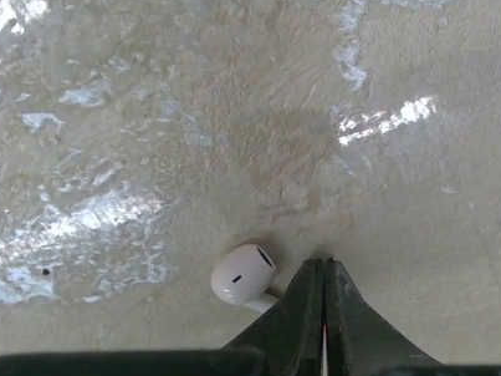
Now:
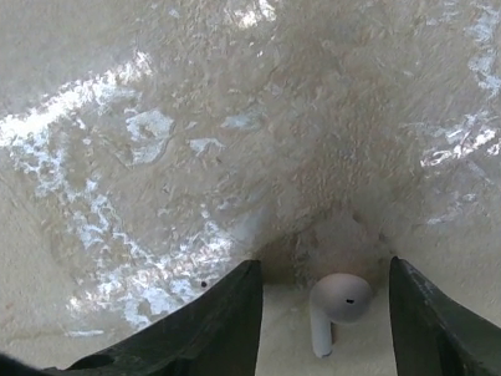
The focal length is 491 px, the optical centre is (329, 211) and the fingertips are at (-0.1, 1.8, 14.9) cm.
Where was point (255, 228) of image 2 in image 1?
[103, 213]
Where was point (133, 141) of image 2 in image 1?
out of view
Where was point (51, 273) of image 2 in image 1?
out of view
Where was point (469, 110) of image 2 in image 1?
[332, 101]
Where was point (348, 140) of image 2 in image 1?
[205, 124]
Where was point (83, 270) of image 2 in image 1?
out of view
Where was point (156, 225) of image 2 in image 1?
out of view
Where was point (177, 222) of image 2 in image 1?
[10, 204]
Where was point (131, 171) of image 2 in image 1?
out of view
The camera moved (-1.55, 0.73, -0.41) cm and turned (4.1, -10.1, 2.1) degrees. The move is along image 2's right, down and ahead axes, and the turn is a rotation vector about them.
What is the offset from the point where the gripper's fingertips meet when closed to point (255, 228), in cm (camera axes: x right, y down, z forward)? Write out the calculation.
In image 1: (103, 213)
Lens distortion: small
Without the rotation = (103, 213) rotated by (-4.1, 10.1, -2.1) degrees = (201, 253)
Shift in x = 201 - 255 = -54 px
Pixels from centre = 201 - 329 = -128 px
Depth = (focal length * move right - pixels from centre * move ahead) / shift = (491 * (-1.55) - (-128) * (-0.41)) / (-54) = (-761.05 - 52.48) / (-54) = -813.53 / (-54) = 15.1 cm
Right of the camera = (x - centre x) * depth / focal length = (255 - 329) * 15.1 / 491 = -2.3 cm
Down from the camera = (y - centre y) * depth / focal length = (228 - 211) * 15.1 / 491 = 0.5 cm
From the fingertips = (right, down, depth) - fingertips = (-2.3, 0.5, 15.1) - (-0.1, 1.8, 14.9) = (-2.2, -1.3, 0.2) cm
Is that point where the fingertips would close? maybe
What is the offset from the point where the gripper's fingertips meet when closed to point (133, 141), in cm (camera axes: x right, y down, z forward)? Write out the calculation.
In image 1: out of view, so can't triangulate
Depth: about 13.8 cm
Right of the camera = (x - centre x) * depth / focal length = (133 - 329) * 13.8 / 491 = -5.5 cm
Down from the camera = (y - centre y) * depth / focal length = (141 - 211) * 13.8 / 491 = -2.0 cm
From the fingertips = (right, down, depth) - fingertips = (-5.5, -2.0, 13.8) - (-0.1, 1.8, 14.9) = (-5.4, -3.8, -1.1) cm
Is that point where the fingertips would close? no
